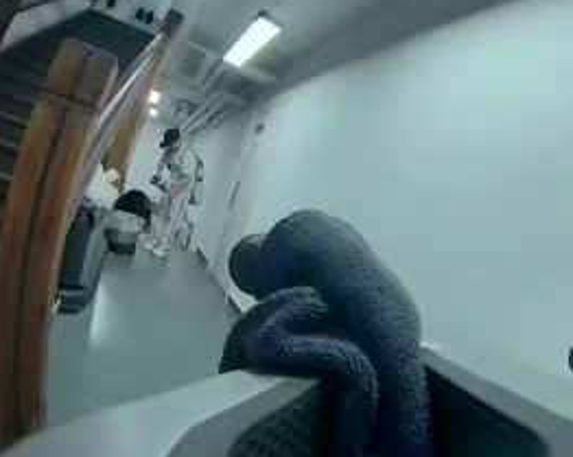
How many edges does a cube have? A cube has 12 edges.
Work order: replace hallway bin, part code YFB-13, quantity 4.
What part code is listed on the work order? YFB-13
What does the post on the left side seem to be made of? Wood
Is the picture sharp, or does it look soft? It looks rather soft, with little fine detail in the background.
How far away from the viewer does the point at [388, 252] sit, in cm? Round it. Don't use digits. One hundred forty-four centimetres
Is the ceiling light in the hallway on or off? On
